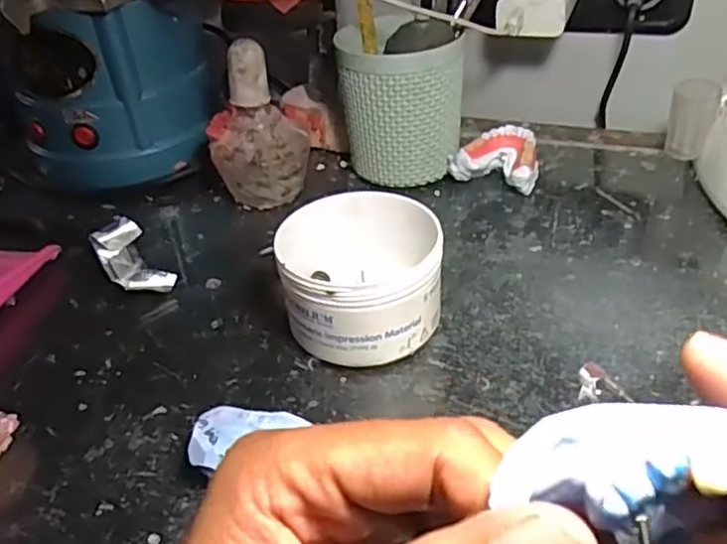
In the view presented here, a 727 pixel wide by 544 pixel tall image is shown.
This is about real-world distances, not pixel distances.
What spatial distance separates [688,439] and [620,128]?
521 mm

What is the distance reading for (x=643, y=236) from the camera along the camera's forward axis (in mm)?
453

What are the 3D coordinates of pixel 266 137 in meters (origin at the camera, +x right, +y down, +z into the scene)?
(-0.070, -0.098, 0.486)

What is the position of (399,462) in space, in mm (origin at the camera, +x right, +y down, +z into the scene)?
(8, 40, 139)

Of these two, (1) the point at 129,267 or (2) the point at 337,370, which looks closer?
(2) the point at 337,370

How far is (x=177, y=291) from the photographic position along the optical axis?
43.8 centimetres

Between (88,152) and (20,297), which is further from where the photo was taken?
(88,152)

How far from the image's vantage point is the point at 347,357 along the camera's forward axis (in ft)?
1.187

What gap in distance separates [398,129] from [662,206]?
7.78 inches

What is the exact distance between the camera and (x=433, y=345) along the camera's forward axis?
0.382 metres

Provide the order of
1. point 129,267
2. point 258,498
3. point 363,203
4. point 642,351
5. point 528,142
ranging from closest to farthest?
point 258,498
point 642,351
point 363,203
point 129,267
point 528,142

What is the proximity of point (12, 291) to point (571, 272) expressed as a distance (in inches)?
14.33

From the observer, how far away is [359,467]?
142mm

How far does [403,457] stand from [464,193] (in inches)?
15.79

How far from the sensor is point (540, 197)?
0.501m

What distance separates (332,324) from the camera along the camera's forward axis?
35.2cm

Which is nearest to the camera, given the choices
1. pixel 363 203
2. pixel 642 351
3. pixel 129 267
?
pixel 642 351

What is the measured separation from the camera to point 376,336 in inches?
13.96

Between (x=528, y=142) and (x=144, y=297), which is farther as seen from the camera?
(x=528, y=142)

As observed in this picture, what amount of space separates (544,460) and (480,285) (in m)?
0.302

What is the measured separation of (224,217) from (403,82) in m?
0.169

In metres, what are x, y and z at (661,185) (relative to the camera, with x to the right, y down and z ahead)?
(0.224, -0.065, 0.503)

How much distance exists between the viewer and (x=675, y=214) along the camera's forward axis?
471mm
